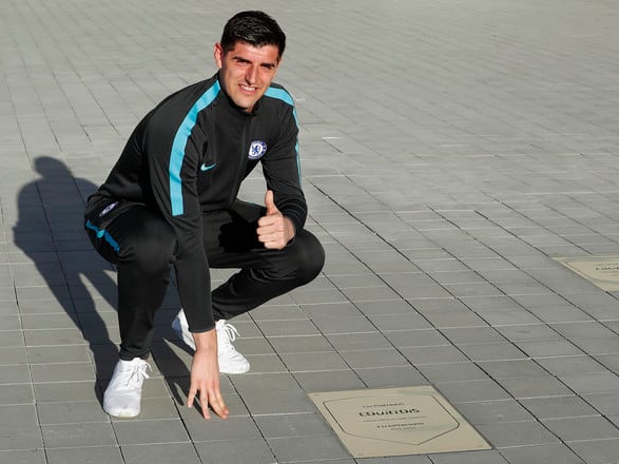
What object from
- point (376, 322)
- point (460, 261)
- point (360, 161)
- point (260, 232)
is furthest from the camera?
point (360, 161)

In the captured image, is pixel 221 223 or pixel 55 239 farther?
pixel 55 239

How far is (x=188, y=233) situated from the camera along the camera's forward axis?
15.3 feet

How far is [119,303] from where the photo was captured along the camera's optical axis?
4849 millimetres

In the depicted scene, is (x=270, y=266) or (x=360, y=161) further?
(x=360, y=161)

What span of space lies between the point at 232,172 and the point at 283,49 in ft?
1.92

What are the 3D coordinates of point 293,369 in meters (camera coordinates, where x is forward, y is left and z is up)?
(5.36, 0.07, -0.60)

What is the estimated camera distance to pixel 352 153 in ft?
32.4

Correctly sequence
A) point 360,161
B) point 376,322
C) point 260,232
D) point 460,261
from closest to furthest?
point 260,232 < point 376,322 < point 460,261 < point 360,161

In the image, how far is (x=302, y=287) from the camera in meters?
6.55

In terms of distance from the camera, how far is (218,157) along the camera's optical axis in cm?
495

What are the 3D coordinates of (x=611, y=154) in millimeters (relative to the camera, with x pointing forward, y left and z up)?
(10091, -2461, 633)

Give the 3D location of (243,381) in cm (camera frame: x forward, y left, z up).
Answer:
(520, 28, -63)

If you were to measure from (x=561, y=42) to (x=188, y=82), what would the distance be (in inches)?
261

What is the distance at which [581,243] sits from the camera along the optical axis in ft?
24.7

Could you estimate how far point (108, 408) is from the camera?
15.7 feet

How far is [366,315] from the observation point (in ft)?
20.0

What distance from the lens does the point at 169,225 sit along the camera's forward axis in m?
4.78

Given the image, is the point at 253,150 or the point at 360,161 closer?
the point at 253,150

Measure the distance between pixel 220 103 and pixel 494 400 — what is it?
1.65 meters

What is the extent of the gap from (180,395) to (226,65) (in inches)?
52.7

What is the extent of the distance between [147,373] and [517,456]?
5.09 feet

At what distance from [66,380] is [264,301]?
0.90 m
